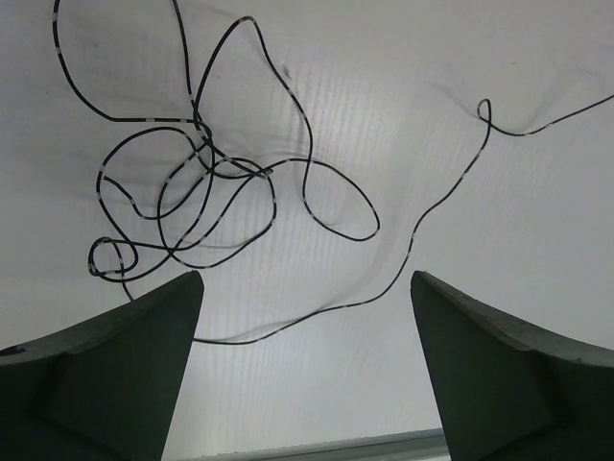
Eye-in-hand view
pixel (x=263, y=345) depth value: 24.9cm.
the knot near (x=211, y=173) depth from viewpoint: 19.2cm.
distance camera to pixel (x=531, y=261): 28.9cm.
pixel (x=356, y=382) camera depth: 29.0cm.
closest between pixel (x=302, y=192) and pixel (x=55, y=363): Pixel (x=55, y=363).
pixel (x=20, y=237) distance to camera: 18.1cm.
